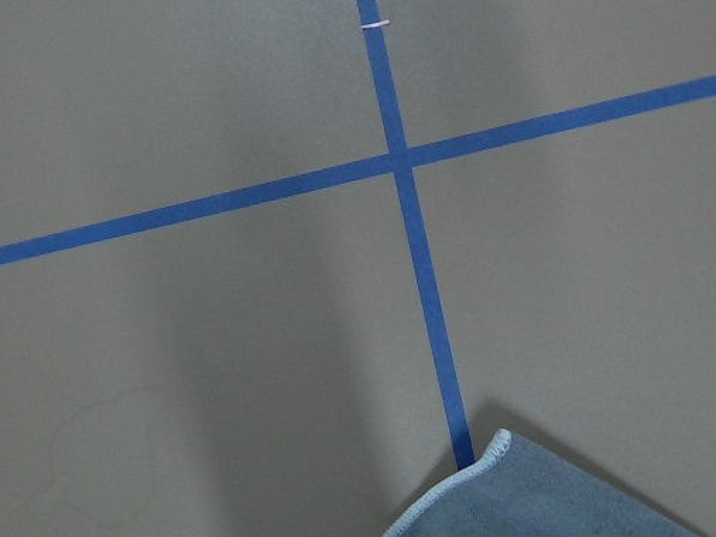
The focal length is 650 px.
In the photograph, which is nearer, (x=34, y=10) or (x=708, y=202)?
(x=708, y=202)

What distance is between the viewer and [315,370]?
352 mm

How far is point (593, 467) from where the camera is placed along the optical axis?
33.7cm

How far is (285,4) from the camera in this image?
0.350 m

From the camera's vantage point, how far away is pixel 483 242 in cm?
34.1

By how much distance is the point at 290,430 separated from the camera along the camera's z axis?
13.92 inches

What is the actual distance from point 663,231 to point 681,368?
0.231 feet

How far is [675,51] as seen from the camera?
1.077ft

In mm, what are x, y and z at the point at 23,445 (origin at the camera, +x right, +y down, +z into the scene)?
(-189, 100, 371)

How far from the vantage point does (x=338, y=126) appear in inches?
13.71

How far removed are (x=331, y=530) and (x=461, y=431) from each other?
89 mm

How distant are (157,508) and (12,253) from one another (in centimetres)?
16.4

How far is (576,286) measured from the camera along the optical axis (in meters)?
0.336

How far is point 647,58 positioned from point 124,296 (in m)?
0.303

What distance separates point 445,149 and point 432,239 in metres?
0.048

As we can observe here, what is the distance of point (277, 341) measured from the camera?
13.92 inches

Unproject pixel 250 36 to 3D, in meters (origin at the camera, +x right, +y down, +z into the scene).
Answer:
(-0.058, -0.125, 0.353)

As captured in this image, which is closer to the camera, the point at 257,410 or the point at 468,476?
the point at 468,476

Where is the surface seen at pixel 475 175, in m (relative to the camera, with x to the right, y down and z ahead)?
(0.061, -0.048, 0.340)

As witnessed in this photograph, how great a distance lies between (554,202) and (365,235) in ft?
0.327
